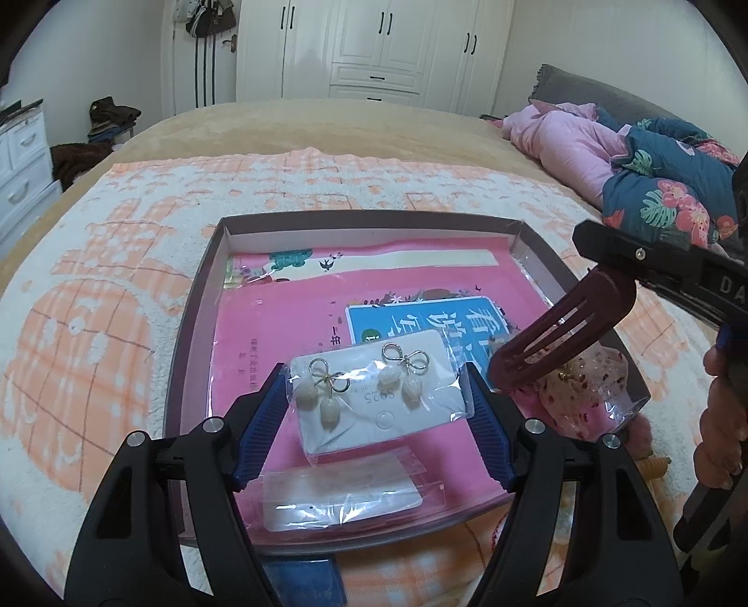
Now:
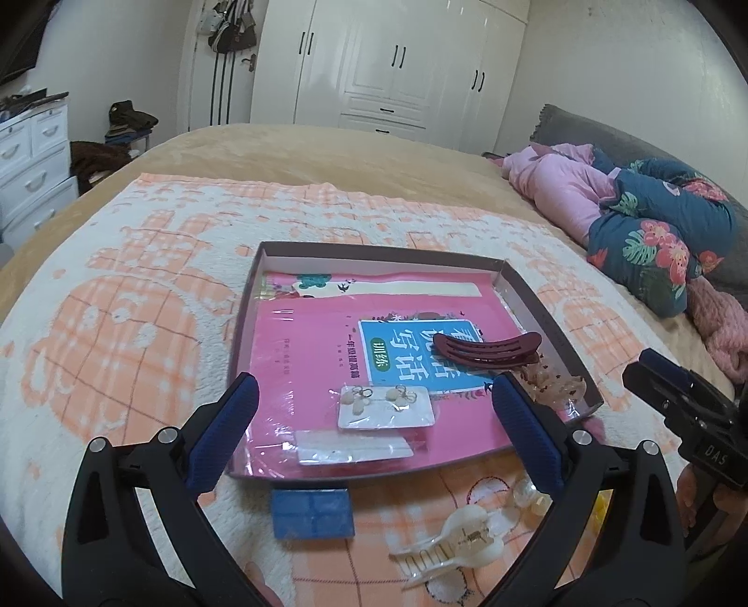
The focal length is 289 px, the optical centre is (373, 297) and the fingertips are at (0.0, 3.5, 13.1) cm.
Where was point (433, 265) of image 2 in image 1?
[437, 230]
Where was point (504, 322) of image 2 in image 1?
[527, 297]
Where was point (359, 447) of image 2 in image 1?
[347, 498]
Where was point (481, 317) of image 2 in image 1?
[500, 291]
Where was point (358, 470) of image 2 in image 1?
[346, 532]
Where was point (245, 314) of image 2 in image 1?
[197, 309]
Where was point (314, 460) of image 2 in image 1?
[286, 523]
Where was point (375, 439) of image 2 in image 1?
[370, 486]
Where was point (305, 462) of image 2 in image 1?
[273, 527]
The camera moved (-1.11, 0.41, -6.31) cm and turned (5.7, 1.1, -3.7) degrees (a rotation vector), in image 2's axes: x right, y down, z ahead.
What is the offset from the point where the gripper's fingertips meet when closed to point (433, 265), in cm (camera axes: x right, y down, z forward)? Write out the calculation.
In image 1: (437, 230)
Lens distortion: small
Without the rotation = (437, 230) rotated by (-5.7, -1.1, 3.7) degrees = (433, 264)
Disparity in y = 264 - 265 = -1 px, too small to triangulate
Estimated depth ≈ 33.6 cm
Right of the camera = (x - centre x) · depth / focal length = (433 - 373) · 33.6 / 289 = 7.0 cm
Down from the camera = (y - centre y) · depth / focal length = (265 - 297) · 33.6 / 289 = -3.7 cm
Offset = (right, down, depth) - fingertips = (7.0, -3.7, 33.6) - (0.0, 3.5, 13.1) = (7.0, -7.2, 20.5) cm
Between the fingers? no
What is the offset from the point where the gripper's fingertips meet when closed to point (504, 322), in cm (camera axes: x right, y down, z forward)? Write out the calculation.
In image 1: (527, 297)
Lens distortion: too large to triangulate
Estimated depth ≈ 31.1 cm
Right of the camera ≈ 15.3 cm
Down from the camera ≈ 3.0 cm
Offset = (right, down, depth) - fingertips = (15.3, 3.0, 31.1) - (0.0, 3.5, 13.1) = (15.3, -0.5, 18.0) cm
Between the fingers? no
